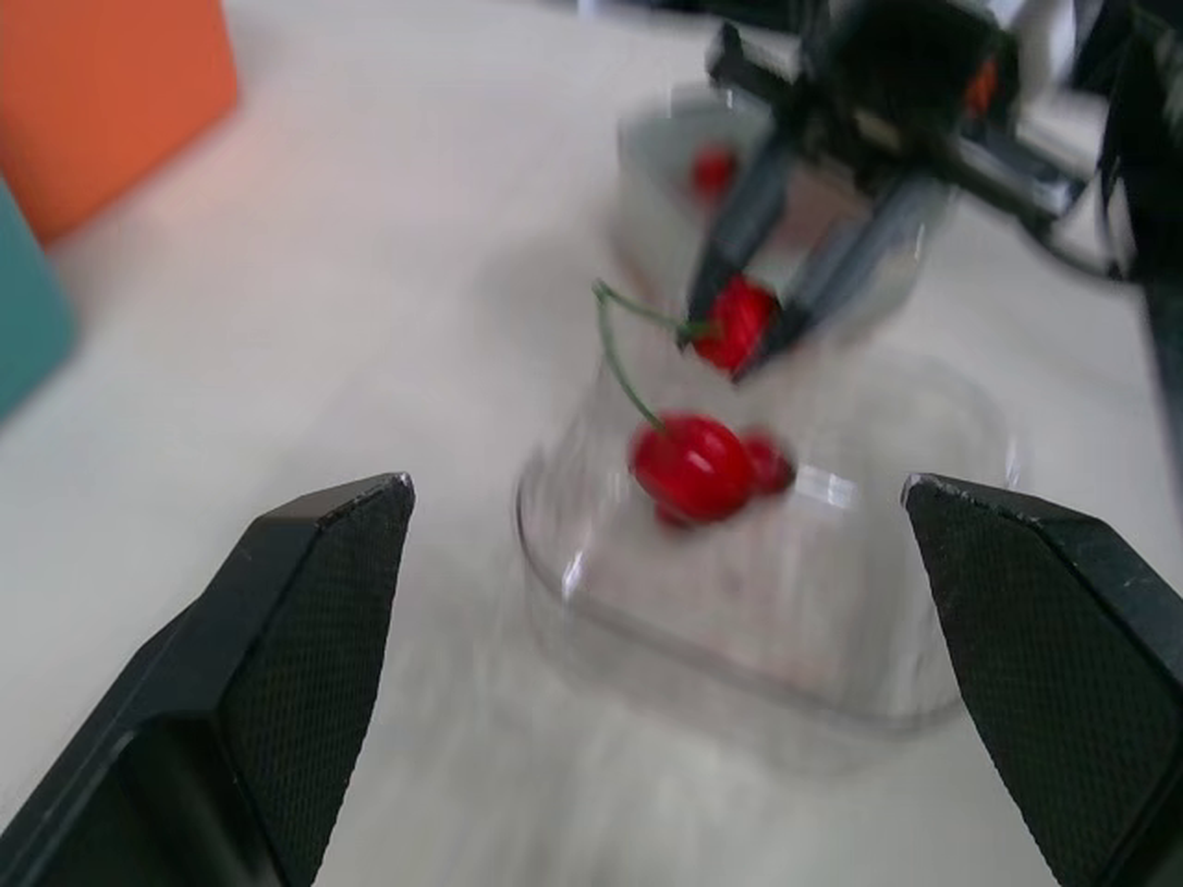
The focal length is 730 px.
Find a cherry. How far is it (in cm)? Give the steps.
Position in the image: (692, 462)
Opposite edges: (662, 414), (723, 518)
Size in pixels = √((723 - 662)² + (518 - 414)²) = 121 px
Physical size ≈ 4.7 cm
Distance from the camera = focal length · physical size / size in pixels = 730 · 4.7 / 121 = 28.4 cm
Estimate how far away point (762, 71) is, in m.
0.206
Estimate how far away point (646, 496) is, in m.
0.318
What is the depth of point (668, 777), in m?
0.247
